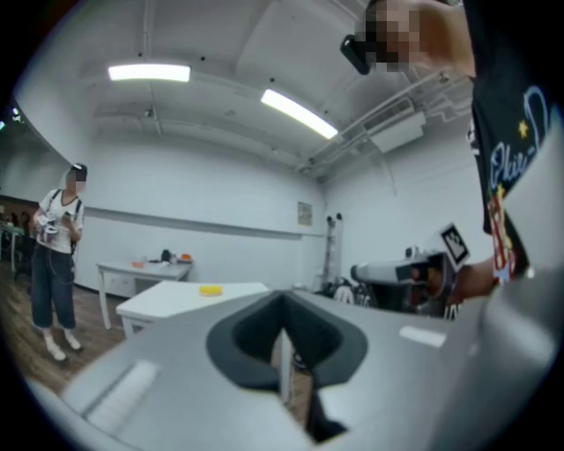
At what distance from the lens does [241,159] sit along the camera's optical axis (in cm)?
252.6

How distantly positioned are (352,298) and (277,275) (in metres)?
1.502

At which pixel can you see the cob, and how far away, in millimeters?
[211, 288], 748 millimeters

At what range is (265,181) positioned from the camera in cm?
273.8

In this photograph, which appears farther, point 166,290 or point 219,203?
point 219,203

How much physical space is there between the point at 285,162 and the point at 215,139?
162.8 centimetres

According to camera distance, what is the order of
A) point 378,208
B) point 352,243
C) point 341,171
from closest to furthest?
point 378,208, point 352,243, point 341,171

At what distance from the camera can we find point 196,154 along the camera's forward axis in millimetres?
2082

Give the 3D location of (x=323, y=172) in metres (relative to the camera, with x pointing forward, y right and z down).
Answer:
(3.330, 1.089, -1.411)

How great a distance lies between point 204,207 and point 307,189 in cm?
237.8

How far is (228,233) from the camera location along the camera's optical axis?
7.583 ft

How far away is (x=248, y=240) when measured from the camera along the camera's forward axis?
97.35 inches

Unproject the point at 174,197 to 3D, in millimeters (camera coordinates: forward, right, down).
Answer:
(1836, -1818, -455)

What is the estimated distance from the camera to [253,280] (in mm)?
2402

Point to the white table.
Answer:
(167, 303)

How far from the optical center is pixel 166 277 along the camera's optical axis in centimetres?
100.5

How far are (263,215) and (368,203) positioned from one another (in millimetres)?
2203

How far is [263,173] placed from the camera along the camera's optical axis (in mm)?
2738

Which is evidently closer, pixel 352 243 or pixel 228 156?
pixel 228 156
